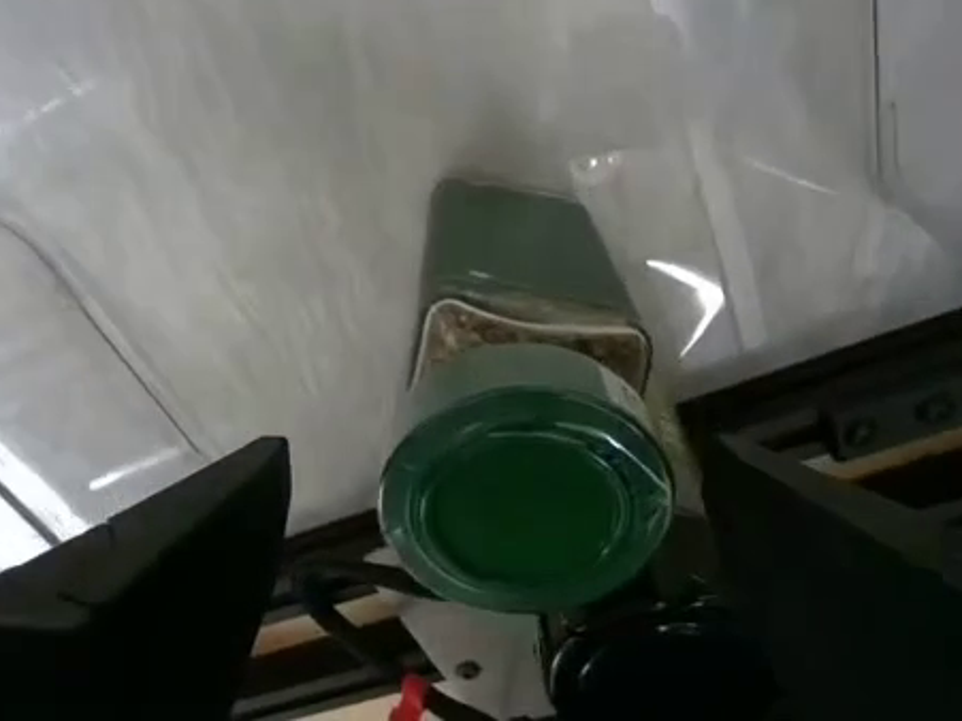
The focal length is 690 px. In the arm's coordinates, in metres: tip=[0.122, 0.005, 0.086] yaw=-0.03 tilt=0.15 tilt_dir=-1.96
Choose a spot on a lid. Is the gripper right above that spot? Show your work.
Lid: at (527, 498)
Spot straight below the gripper: (501, 464)
Error right in the picture ~ 0.004 m
Error up in the picture ~ -0.003 m
Picture right, in the arm's axes = (cos(yaw), sin(yaw)) = (cos(-0.03), sin(-0.03)) = (1.000, -0.030)
Picture up, in the arm's axes = (-sin(yaw), cos(yaw)) = (0.030, 1.000)
Move = error right * picture right + error up * picture up = 0.004 * (1.000, -0.030) + (-0.003) * (0.030, 1.000) = (0.004, -0.003) m
Target = tip + move = (0.122, 0.005) + (0.004, -0.003) = (0.126, 0.002) m
Length of the move = sqrt(0.004**2 + (-0.003)**2) = 0.005 m
Lined up (within 0.02 m)? 0.005 < 0.02, so yes
